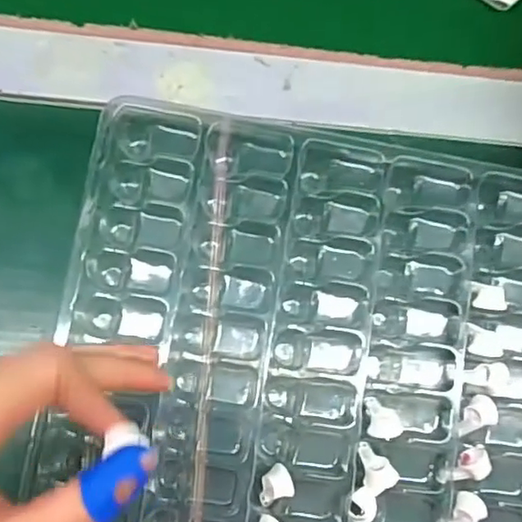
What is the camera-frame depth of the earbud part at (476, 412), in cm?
29.8
